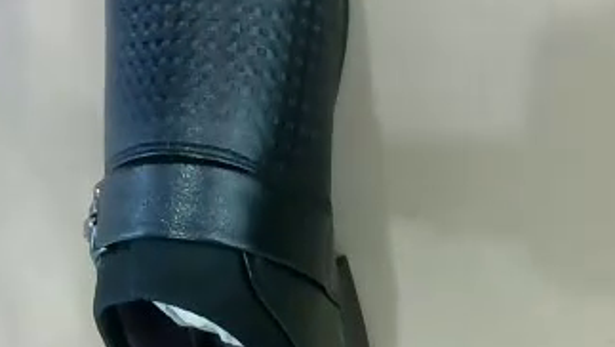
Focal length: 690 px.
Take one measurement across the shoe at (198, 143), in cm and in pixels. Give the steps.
True span ≈ 6.9 cm
Edges: (107, 149), (329, 135)
Span in the image = √((329 − 107)² + (149 − 135)²) = 222 px
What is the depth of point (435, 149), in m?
0.243
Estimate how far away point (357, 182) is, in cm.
25.8
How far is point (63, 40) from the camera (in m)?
0.280
